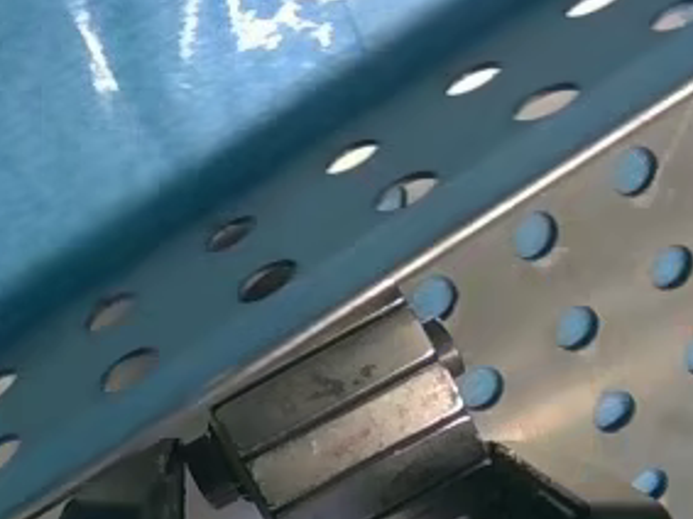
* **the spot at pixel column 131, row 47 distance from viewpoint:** 12.6 centimeters.
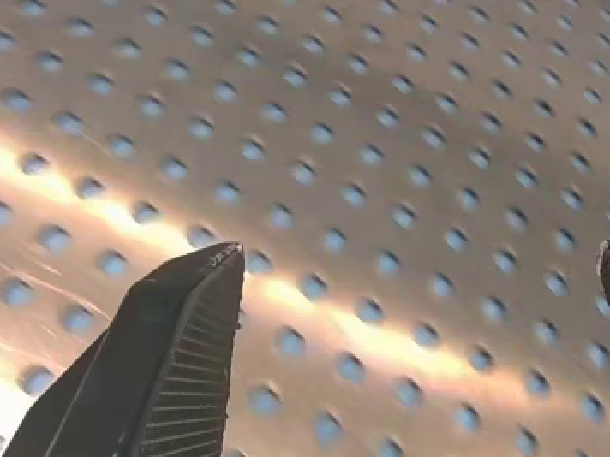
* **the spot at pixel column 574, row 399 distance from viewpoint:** 19.2 centimeters.
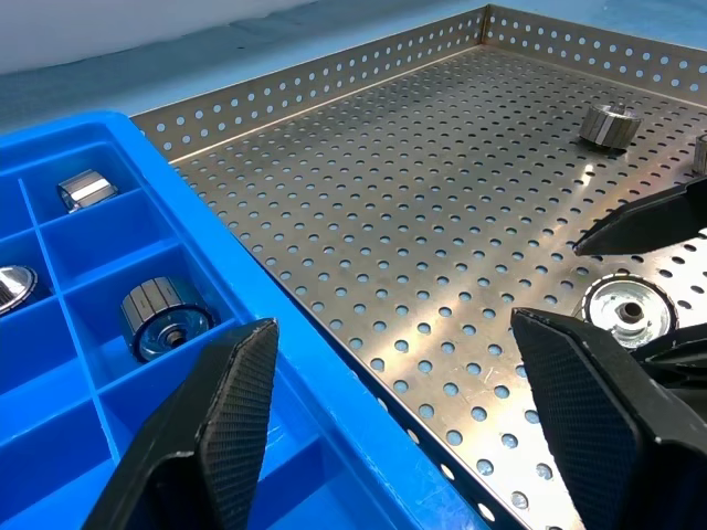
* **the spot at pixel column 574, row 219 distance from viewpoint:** 26.8 centimeters.
